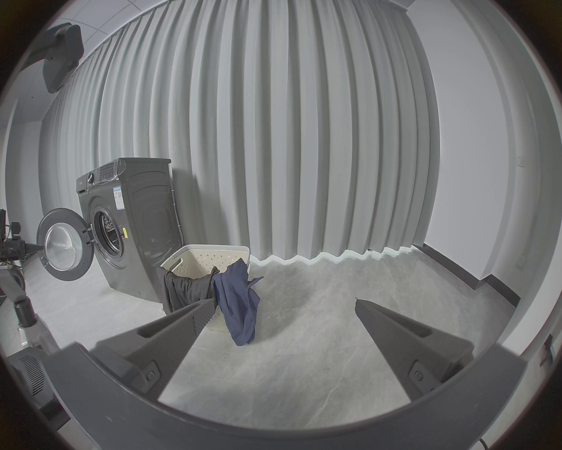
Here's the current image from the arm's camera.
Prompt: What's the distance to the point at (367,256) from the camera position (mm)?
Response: 1259mm or so.

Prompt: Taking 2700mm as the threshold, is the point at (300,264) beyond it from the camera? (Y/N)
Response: N

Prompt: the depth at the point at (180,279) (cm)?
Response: It's 50.5cm away.

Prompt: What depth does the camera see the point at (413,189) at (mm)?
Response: Maybe 1031mm.

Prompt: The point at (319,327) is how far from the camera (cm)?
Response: That's 64.9cm.

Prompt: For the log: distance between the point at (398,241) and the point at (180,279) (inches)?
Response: 65.3in or so.

